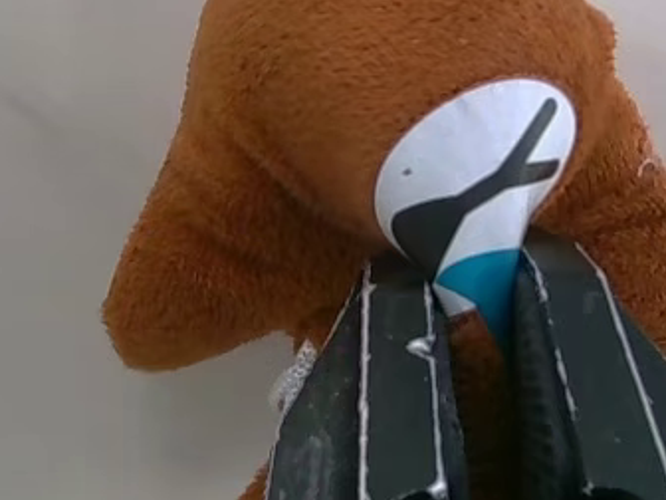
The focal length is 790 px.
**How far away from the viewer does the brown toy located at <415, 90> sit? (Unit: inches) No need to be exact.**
~3in

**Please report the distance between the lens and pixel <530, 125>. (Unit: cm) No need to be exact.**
~8cm

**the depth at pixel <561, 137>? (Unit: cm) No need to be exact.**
~8cm

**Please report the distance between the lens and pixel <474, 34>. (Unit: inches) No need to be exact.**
~3in

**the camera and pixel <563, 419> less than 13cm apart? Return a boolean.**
true

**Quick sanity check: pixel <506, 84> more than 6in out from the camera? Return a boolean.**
false

